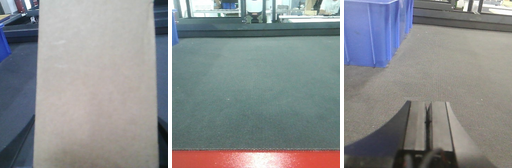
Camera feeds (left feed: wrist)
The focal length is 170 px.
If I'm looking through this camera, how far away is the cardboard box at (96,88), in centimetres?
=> 8 centimetres
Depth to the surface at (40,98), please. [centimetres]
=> 8 centimetres
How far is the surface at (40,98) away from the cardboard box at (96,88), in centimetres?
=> 3 centimetres
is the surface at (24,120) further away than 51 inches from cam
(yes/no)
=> no
